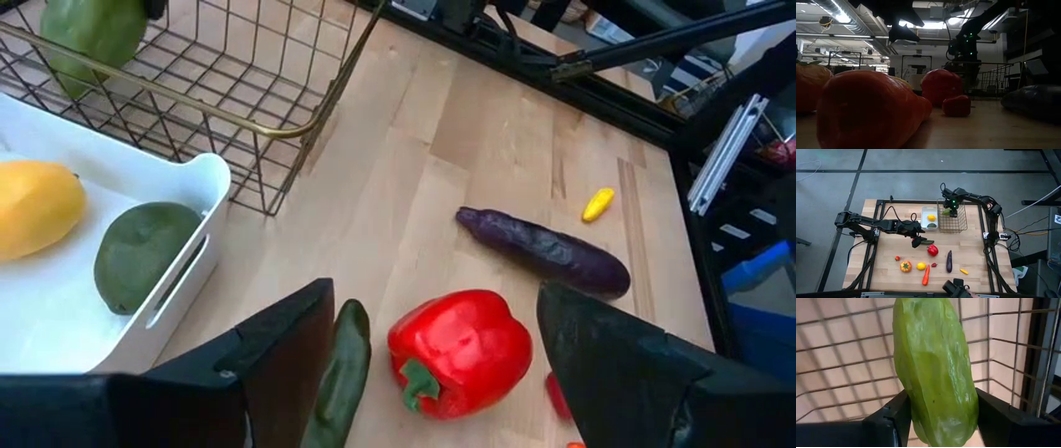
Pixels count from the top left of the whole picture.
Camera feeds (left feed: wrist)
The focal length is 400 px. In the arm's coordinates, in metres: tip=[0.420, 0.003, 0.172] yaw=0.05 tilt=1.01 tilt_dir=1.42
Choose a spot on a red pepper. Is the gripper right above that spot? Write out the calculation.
Red pepper: at (463, 348)
Spot straight below the gripper: (340, 411)
Offset right in the image: about 0.064 m
Offset up in the image: about 0.031 m
Image right, in the arm's axes = (cos(yaw), sin(yaw)) = (cos(0.05), sin(0.05)) = (0.999, 0.050)
Image up, in the arm's axes = (-sin(yaw), cos(yaw)) = (-0.050, 0.999)
Move = offset right * image right + offset up * image up = 0.064 * (0.999, 0.050) + 0.031 * (-0.050, 0.999) = (0.062, 0.034) m
New position = tip + move = (0.420, 0.003) + (0.062, 0.034) = (0.482, 0.037) m
Distance to move = sqrt(0.062^2 + 0.034^2) = 0.071 m
Lined up (within 0.02 m)? 0.071 >= 0.02, so no
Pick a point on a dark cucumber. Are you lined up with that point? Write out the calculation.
Dark cucumber: at (341, 366)
Spot straight below the gripper: (340, 411)
Offset right in the image: about -0.001 m
Offset up in the image: about 0.025 m
Image right, in the arm's axes = (cos(yaw), sin(yaw)) = (cos(0.05), sin(0.05)) = (0.999, 0.050)
Image up, in the arm's axes = (-sin(yaw), cos(yaw)) = (-0.050, 0.999)
Move = offset right * image right + offset up * image up = -0.001 * (0.999, 0.050) + 0.025 * (-0.050, 0.999) = (-0.002, 0.025) m
New position = tip + move = (0.420, 0.003) + (-0.002, 0.025) = (0.418, 0.028) m
Distance to move = sqrt((-0.002)^2 + 0.025^2) = 0.025 m
Lined up (within 0.02 m)? 0.025 >= 0.02, so no
